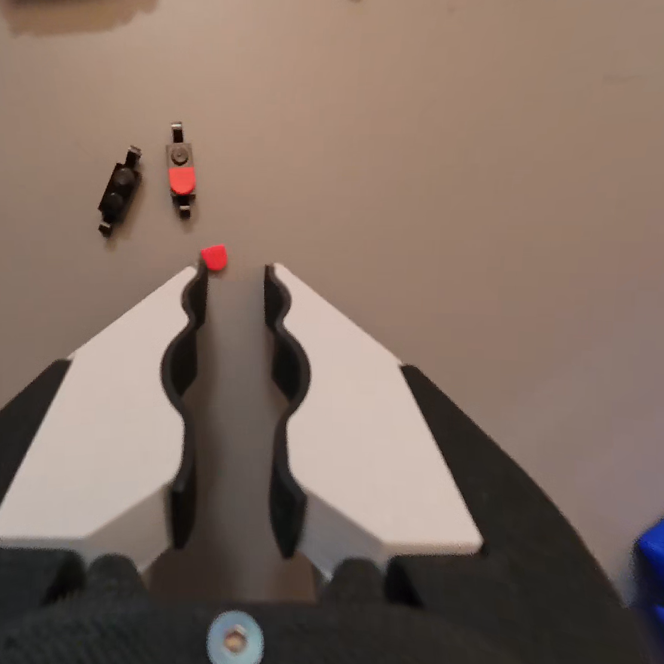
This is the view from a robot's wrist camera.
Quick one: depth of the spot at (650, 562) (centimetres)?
21.3 cm
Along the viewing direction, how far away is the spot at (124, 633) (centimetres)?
4.9 cm
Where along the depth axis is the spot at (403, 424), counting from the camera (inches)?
3.4 in
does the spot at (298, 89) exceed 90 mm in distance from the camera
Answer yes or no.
yes
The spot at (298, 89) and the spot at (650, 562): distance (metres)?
0.216 m
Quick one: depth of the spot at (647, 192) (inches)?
7.8 in
